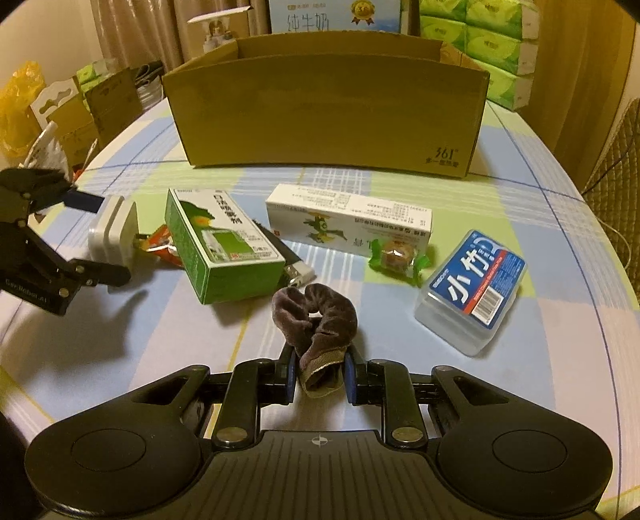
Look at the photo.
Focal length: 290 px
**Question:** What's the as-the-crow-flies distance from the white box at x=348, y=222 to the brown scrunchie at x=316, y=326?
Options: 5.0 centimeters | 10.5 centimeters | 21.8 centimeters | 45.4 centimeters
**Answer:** 10.5 centimeters

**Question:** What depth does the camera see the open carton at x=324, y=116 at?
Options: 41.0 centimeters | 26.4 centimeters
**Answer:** 26.4 centimeters

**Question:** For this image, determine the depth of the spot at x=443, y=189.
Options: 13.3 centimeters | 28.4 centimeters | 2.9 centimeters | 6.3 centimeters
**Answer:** 28.4 centimeters

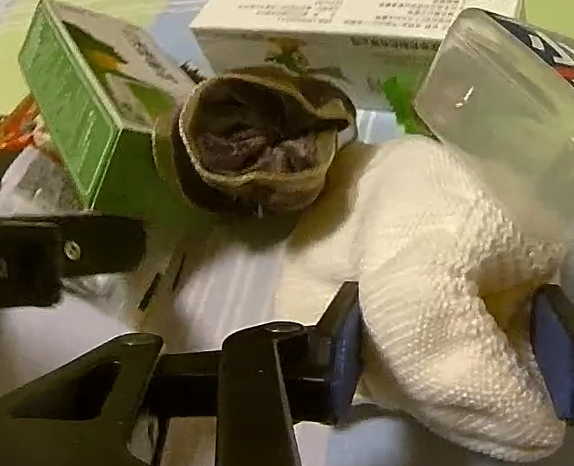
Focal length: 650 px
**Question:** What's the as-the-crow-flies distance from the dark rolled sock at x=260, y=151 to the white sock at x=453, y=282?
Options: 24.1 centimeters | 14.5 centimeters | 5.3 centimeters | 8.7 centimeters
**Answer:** 8.7 centimeters

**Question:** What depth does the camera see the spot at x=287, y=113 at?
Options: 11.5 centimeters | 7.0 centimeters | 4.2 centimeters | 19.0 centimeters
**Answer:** 19.0 centimeters

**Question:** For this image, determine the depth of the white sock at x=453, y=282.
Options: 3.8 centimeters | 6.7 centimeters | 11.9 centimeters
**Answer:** 11.9 centimeters

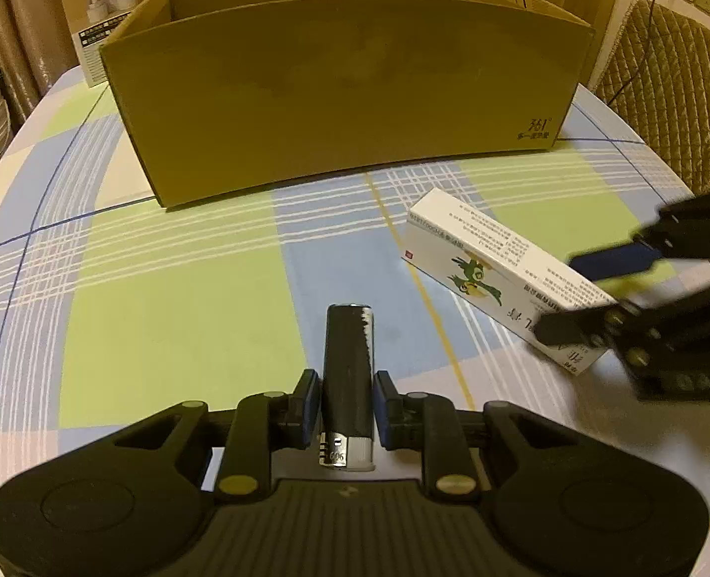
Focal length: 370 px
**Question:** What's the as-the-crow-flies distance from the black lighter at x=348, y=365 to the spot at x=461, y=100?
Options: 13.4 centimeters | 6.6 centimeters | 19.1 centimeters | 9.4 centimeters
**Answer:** 19.1 centimeters

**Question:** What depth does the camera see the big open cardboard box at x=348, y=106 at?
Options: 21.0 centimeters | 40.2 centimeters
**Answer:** 21.0 centimeters

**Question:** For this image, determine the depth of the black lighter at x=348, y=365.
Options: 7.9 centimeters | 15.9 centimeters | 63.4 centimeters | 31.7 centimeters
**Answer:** 15.9 centimeters

